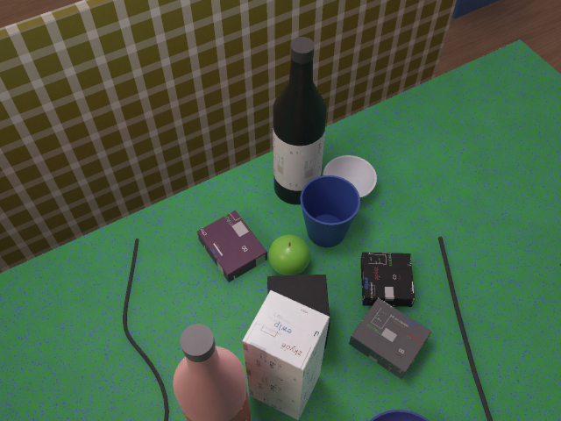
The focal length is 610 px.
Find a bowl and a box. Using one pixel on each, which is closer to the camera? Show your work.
Bowl: pixel (353, 173), depth ≈ 101.4 cm
Box: pixel (284, 353), depth ≈ 64.4 cm
Comparison: 64.4 < 101.4
Closer: box
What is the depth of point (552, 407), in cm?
81.1
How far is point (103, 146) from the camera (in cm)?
111.5
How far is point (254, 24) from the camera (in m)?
1.081
